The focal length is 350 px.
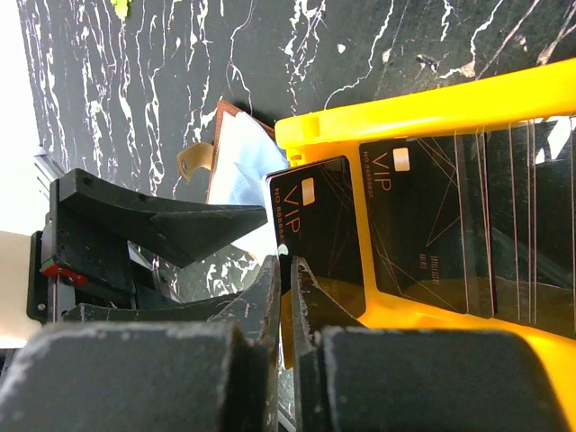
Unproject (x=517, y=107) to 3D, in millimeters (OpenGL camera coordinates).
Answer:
(48, 24, -74)

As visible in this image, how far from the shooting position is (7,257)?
0.15 metres

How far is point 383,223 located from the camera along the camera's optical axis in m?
0.18

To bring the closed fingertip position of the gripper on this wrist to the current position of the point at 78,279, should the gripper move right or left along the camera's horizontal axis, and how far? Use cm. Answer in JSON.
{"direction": "left", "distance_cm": 10.1}

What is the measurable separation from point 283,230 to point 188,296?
0.28 m

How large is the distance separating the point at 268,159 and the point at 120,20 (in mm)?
230

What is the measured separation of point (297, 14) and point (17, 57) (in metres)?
0.57

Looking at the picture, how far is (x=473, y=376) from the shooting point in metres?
0.03

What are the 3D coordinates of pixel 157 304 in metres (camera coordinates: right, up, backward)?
(-0.079, -0.050, -0.209)

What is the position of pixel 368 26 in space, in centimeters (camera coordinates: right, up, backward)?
(3.8, 9.5, -17.2)

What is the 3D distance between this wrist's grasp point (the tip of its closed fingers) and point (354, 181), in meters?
0.06

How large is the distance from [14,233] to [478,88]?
19.7 cm

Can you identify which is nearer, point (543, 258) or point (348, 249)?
point (543, 258)

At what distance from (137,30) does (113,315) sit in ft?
0.89

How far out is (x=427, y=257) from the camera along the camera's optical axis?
0.17 m

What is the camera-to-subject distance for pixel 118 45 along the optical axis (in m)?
0.34

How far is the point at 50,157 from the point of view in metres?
0.60

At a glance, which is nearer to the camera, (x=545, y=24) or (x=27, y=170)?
(x=545, y=24)

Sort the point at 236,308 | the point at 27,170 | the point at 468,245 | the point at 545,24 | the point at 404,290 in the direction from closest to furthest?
1. the point at 236,308
2. the point at 545,24
3. the point at 468,245
4. the point at 404,290
5. the point at 27,170

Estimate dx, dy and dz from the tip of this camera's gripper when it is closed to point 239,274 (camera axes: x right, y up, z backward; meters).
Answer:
(-0.043, -0.027, -0.155)

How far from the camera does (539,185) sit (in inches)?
5.31

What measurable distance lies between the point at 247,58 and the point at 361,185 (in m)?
0.12

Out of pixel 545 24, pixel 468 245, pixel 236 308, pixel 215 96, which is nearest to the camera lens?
pixel 236 308

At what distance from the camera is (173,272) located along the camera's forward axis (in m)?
0.39

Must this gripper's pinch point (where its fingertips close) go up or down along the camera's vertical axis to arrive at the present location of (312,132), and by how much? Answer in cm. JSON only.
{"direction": "up", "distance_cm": 4.7}

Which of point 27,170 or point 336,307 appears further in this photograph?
point 27,170

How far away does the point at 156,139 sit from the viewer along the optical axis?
33.8cm
